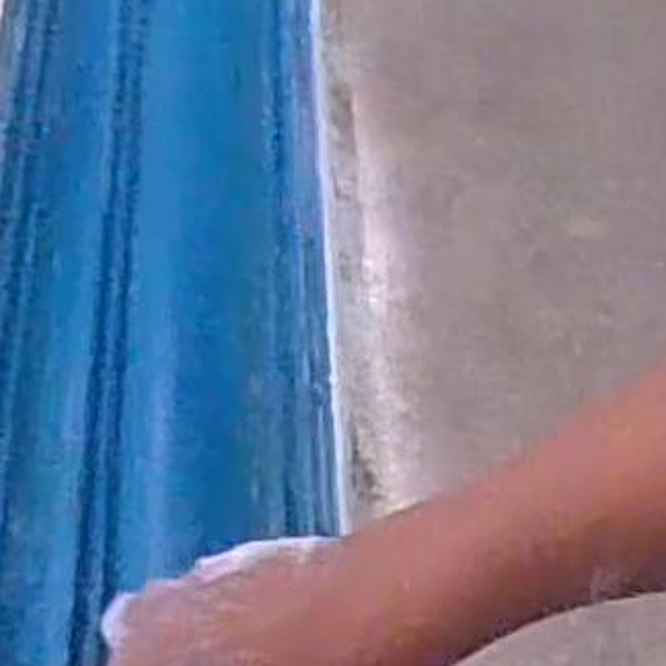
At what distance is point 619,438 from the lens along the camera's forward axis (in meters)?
0.44

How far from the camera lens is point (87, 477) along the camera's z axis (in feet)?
2.11

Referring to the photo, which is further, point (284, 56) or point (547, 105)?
point (547, 105)

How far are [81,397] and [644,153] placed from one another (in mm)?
1404

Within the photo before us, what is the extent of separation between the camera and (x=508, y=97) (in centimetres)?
192.5

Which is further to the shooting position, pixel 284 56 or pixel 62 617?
pixel 284 56

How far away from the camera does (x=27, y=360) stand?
67.8cm

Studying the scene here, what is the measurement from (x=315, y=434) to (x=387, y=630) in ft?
0.78

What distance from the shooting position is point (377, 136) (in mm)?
1841

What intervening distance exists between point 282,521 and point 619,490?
241 millimetres

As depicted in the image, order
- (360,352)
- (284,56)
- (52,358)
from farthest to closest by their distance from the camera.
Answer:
(360,352) → (284,56) → (52,358)

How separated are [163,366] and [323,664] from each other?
0.870 feet

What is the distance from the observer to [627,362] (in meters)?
1.76

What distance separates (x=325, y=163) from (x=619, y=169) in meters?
1.20

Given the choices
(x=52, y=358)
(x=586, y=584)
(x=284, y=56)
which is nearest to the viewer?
(x=586, y=584)

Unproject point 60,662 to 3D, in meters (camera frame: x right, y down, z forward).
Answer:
(-0.114, 0.138, 0.577)

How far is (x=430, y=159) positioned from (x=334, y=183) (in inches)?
42.46

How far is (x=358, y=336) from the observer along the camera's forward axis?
1.78m

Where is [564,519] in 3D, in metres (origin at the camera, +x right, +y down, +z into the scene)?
(0.074, 0.059, 0.442)

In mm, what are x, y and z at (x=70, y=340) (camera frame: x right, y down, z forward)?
(-133, 4, 689)

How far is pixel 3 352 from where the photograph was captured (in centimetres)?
67.6

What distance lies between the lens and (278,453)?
67.3cm

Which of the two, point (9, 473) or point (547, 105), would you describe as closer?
point (9, 473)
